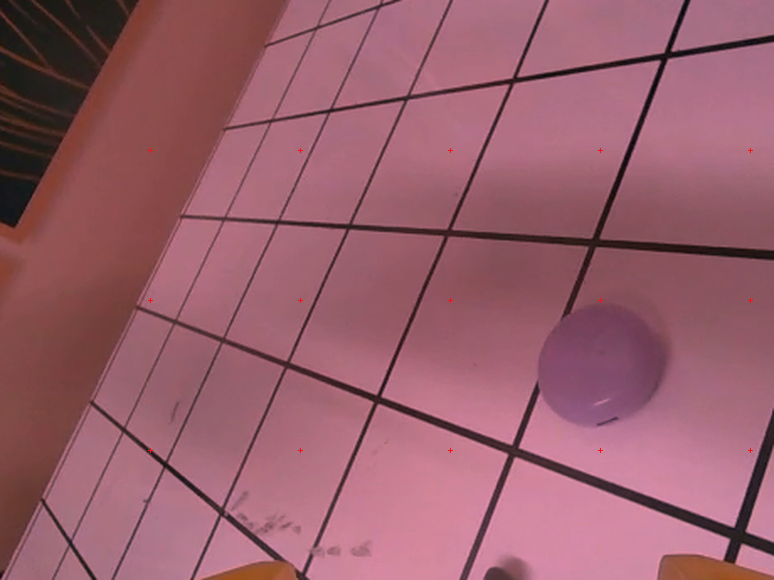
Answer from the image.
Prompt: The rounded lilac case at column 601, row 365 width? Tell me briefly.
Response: The true width of the rounded lilac case at column 601, row 365 is 49mm.

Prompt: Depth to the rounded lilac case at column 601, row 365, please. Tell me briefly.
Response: The rounded lilac case at column 601, row 365 appears at a camera distance of 248mm.

